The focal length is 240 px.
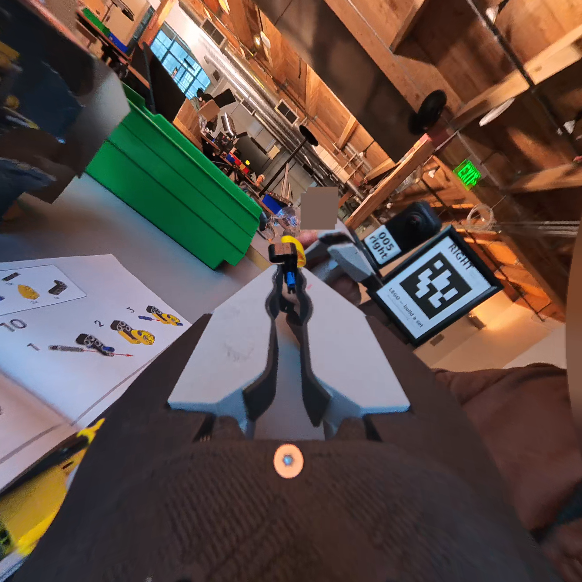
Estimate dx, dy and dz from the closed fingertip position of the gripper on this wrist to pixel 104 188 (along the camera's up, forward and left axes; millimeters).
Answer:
(114, 153, 234)

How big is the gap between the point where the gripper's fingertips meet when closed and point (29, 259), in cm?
16.9

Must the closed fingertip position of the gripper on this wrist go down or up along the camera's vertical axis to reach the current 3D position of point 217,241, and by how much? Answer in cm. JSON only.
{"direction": "up", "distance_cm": 5.4}

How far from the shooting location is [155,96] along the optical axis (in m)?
0.667

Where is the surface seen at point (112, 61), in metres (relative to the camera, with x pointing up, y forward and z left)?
(3.210, 3.418, 2.501)

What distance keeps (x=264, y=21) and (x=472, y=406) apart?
653.5 centimetres

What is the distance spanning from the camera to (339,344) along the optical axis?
0.269ft

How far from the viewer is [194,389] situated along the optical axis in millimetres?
68

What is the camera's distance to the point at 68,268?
0.171 meters

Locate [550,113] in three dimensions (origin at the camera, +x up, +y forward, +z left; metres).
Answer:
(1.518, 2.088, -2.215)

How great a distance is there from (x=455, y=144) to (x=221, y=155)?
3345 mm

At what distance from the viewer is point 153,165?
29.7 cm

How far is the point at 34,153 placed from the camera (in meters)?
0.138

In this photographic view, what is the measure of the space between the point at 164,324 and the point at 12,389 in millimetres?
105

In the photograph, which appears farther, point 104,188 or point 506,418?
point 104,188

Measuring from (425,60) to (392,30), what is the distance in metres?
0.552

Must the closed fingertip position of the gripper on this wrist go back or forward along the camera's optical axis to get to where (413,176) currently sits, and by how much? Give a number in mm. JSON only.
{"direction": "forward", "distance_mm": 3970}

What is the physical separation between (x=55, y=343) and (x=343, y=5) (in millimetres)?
4618

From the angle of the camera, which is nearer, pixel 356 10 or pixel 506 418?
pixel 506 418

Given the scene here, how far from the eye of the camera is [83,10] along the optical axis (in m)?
3.368

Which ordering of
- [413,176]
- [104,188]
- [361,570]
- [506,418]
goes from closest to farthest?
[361,570], [506,418], [104,188], [413,176]

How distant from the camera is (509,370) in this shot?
1.113 feet

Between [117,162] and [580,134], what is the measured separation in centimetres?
395.5

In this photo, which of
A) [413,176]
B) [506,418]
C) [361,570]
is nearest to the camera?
[361,570]

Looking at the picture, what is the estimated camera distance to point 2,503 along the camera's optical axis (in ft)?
0.258

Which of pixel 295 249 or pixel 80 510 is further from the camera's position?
pixel 295 249

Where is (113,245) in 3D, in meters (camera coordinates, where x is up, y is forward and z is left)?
(0.043, 0.230, 0.168)
